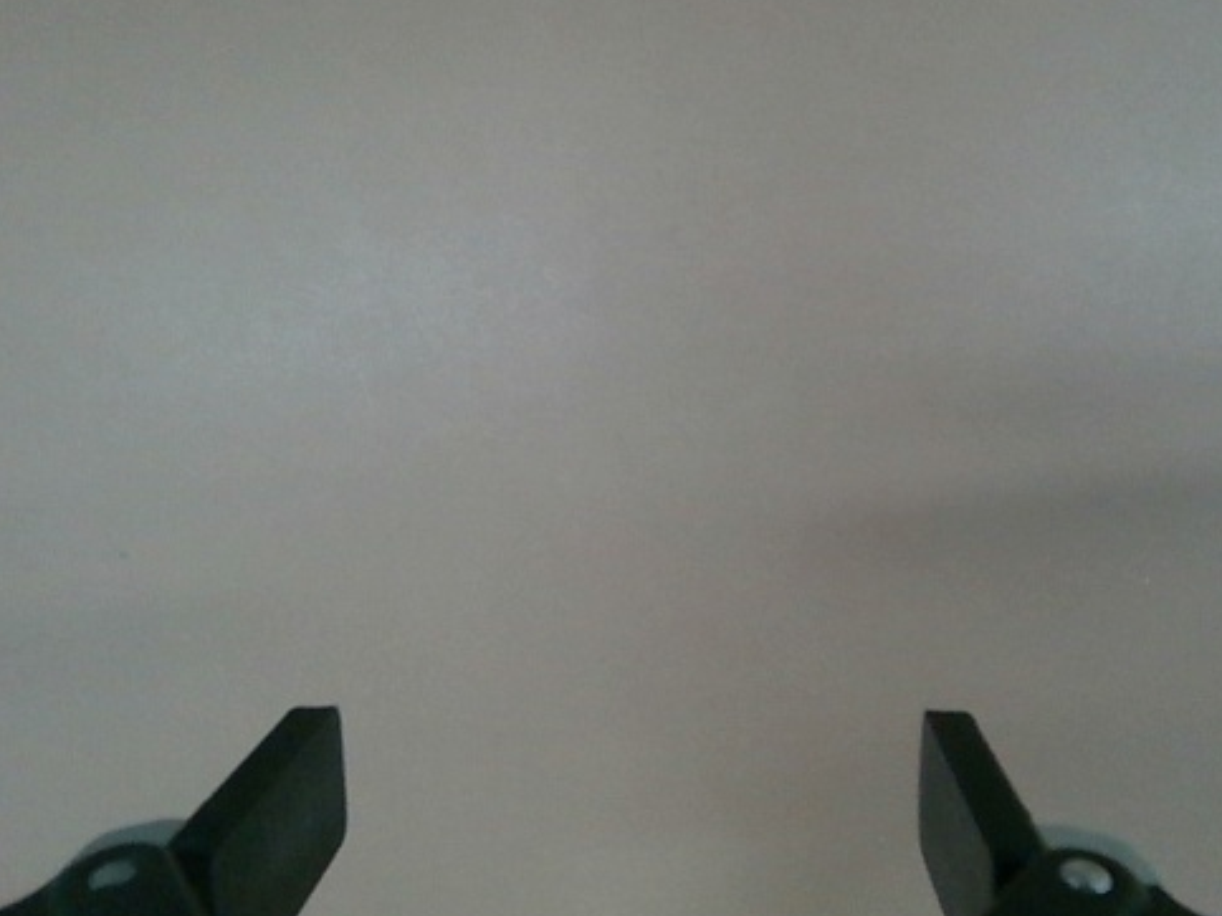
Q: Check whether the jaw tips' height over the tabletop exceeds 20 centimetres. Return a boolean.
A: True
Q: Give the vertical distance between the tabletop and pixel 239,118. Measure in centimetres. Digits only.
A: 0.0
